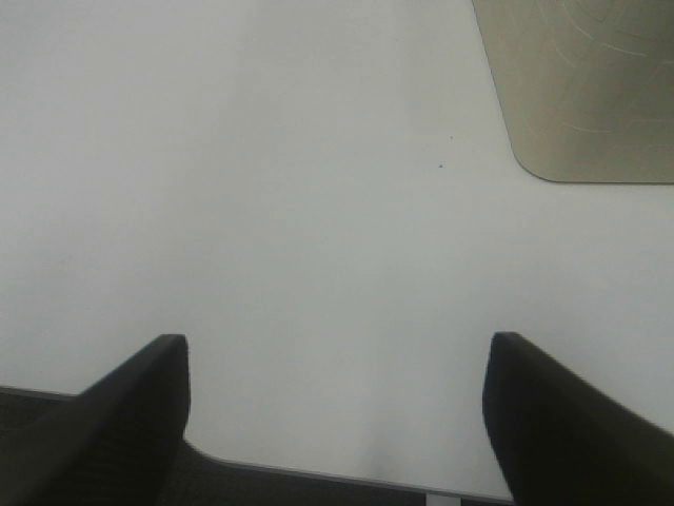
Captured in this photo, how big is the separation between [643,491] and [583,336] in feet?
1.028

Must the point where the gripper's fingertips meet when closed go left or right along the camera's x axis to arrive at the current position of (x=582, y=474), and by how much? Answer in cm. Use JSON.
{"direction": "right", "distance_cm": 3.7}

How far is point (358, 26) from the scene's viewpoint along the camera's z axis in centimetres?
50.4

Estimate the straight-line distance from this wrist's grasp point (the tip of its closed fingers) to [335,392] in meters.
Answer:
0.212

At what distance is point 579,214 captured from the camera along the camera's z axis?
15.82 inches

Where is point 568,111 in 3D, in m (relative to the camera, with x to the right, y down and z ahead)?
(0.154, -0.083, 0.355)

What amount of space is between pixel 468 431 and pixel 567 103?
21.9 cm

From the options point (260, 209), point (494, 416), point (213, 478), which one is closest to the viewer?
point (494, 416)

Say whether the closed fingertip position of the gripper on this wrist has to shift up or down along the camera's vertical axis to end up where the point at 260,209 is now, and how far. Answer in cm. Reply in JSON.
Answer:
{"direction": "up", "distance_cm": 5.0}

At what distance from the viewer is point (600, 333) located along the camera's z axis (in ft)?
1.151

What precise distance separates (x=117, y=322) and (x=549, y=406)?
306 millimetres

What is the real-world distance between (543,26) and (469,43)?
14.9 centimetres

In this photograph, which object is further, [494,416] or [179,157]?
[179,157]

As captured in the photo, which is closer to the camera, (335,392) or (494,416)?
(494,416)

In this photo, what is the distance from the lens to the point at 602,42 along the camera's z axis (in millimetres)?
308

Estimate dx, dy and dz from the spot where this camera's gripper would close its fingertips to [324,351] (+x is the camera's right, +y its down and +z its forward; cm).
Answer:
(-0.8, 4.3, 21.5)

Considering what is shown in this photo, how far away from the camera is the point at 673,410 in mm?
326

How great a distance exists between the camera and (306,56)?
48.0 cm

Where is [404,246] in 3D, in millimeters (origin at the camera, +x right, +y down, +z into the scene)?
(49, 8, 379)

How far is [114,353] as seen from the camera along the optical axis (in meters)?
0.328

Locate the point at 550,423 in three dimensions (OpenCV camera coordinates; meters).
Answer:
(0.036, 0.032, 0.090)

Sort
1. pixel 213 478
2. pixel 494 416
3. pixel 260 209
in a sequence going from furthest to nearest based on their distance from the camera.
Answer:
pixel 260 209 → pixel 213 478 → pixel 494 416

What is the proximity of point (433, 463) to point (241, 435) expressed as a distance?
0.112 m

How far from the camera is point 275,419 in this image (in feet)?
1.028

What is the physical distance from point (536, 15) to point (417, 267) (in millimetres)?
192

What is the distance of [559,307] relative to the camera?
360 millimetres

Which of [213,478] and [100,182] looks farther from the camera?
[100,182]
